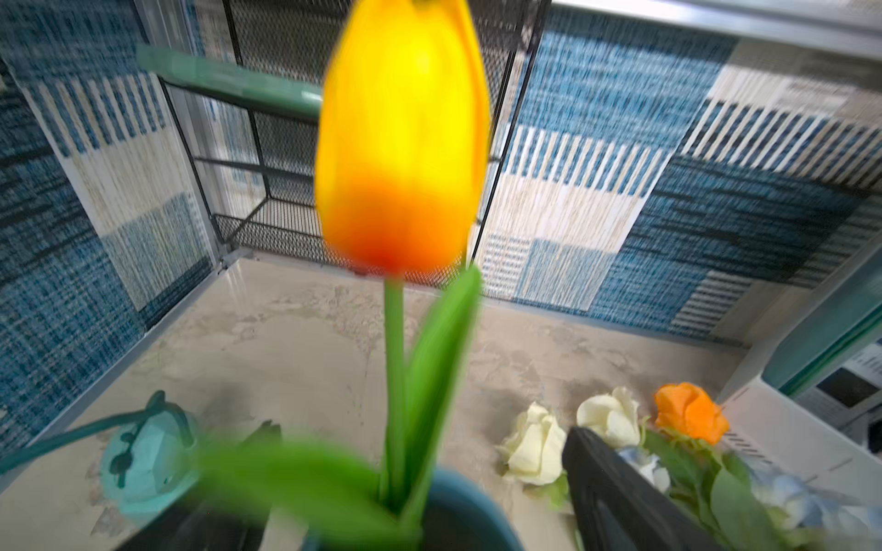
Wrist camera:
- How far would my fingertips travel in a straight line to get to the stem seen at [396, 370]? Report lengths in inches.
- 1.3 in.
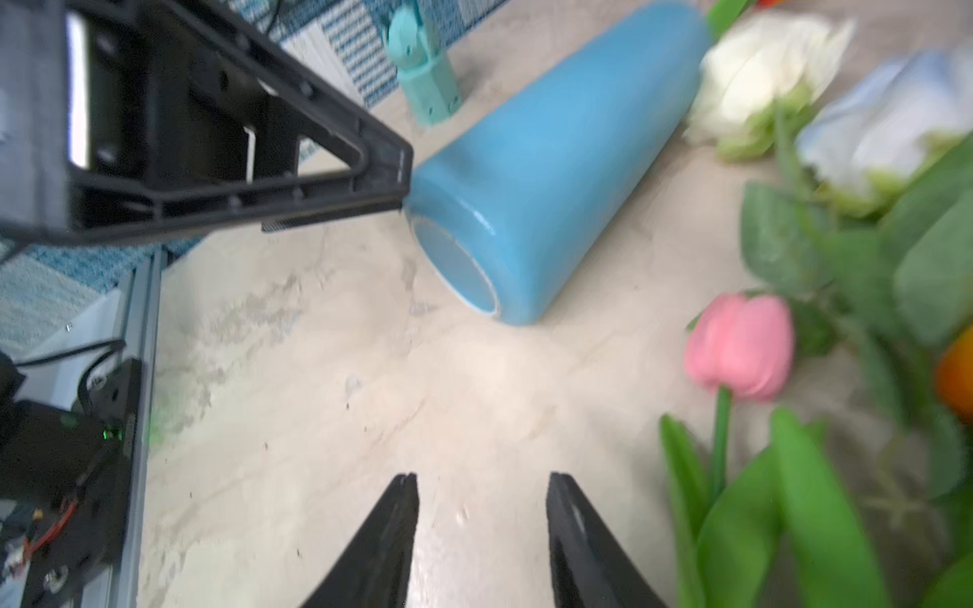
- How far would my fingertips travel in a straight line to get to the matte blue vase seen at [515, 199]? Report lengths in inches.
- 4.6 in.
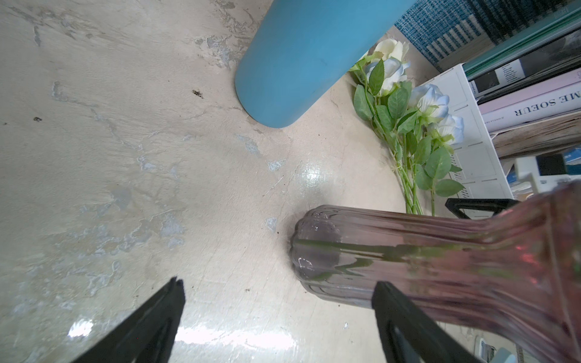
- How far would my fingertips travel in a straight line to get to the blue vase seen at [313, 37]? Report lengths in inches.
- 6.3 in.
